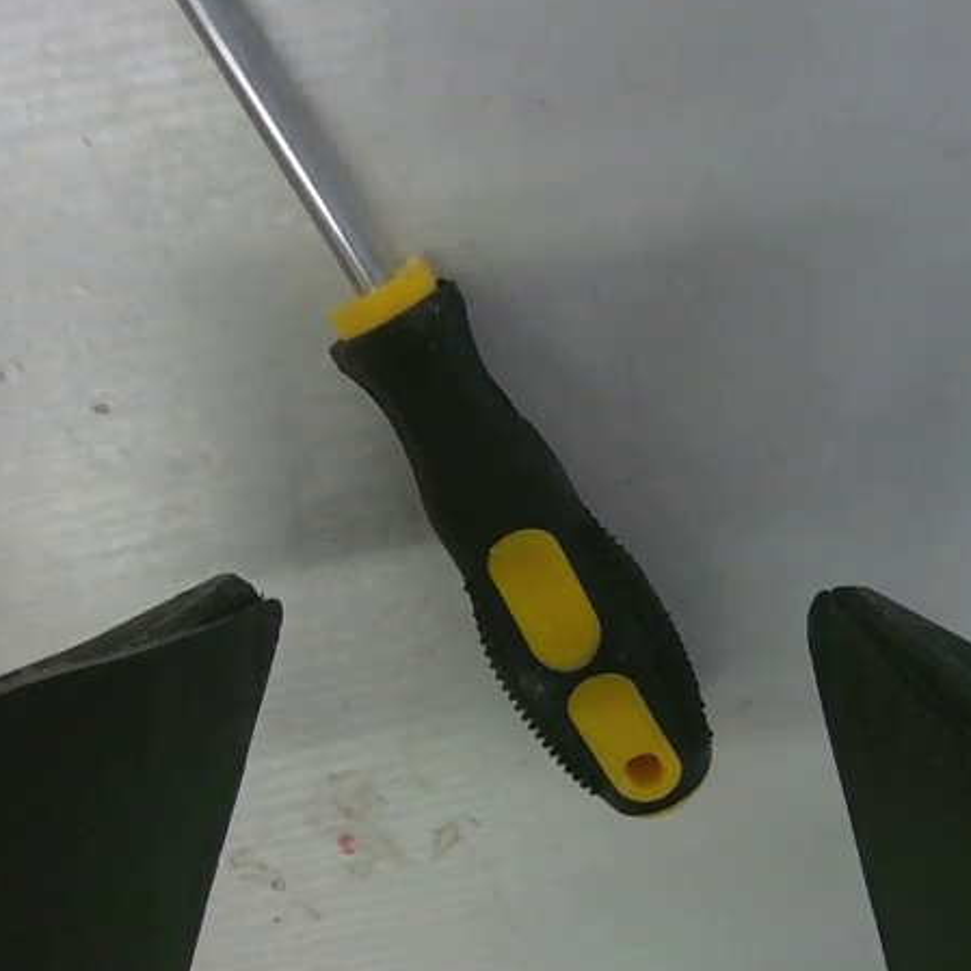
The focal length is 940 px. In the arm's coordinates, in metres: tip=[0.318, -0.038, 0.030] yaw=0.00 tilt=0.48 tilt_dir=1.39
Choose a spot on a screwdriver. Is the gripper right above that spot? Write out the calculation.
Screwdriver: at (578, 632)
Where the gripper would land: (536, 589)
Error right in the image ≈ 0.006 m
Error up in the image ≈ -0.004 m
Image right, in the arm's axes = (cos(yaw), sin(yaw)) = (cos(0.00), sin(0.00)) = (1.000, 0.000)
Image up, in the arm's axes = (-sin(yaw), cos(yaw)) = (0.000, 1.000)
Move = error right × image right + error up × image up = 0.006 × (1.000, 0.000) + (-0.004) × (0.000, 1.000) = (0.006, -0.004) m
Target = tip + move = (0.318, -0.038) + (0.006, -0.004) = (0.324, -0.042) m
Length of the move = √(0.006² + (-0.004)²) = 0.007 m
Lined up (within 0.02 m)? 0.007 < 0.02, so yes
